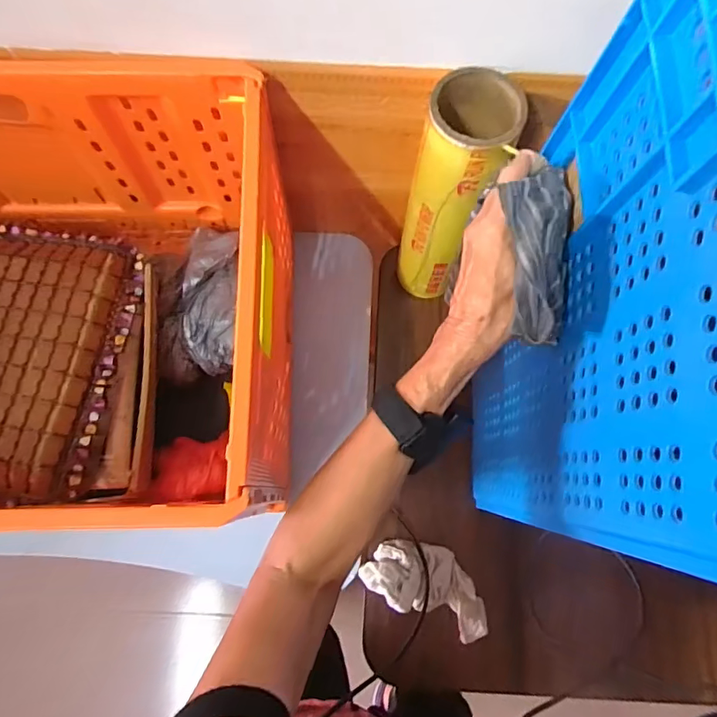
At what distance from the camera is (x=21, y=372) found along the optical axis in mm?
489

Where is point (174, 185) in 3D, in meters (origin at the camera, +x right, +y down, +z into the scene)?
(-0.229, -0.216, 0.603)

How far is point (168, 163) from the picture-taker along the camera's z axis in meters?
0.569

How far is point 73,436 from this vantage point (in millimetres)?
478

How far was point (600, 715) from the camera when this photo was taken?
46.58 inches

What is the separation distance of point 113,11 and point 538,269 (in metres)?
0.443

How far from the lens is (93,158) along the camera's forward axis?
0.534m

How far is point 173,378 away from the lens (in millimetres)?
592

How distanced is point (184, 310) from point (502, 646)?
559 millimetres

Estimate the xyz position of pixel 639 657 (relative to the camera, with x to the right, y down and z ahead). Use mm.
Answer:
(326, 347, 564)

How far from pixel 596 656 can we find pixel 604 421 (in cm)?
42.0

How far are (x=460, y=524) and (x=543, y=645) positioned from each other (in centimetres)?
16.6

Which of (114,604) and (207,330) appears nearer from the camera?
(207,330)

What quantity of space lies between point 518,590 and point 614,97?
21.11 inches

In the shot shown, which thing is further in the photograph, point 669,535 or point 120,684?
point 120,684

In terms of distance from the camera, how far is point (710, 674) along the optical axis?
56.0 centimetres

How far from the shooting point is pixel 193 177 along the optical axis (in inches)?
23.36

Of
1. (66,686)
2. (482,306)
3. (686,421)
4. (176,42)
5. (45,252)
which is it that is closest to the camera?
(686,421)

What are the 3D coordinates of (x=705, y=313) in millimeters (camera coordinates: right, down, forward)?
(166, -22, 233)

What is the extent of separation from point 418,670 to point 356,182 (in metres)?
0.595

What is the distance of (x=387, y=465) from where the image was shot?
1.140ft

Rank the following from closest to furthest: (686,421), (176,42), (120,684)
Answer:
(686,421) < (176,42) < (120,684)

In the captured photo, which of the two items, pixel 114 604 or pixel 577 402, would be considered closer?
pixel 577 402
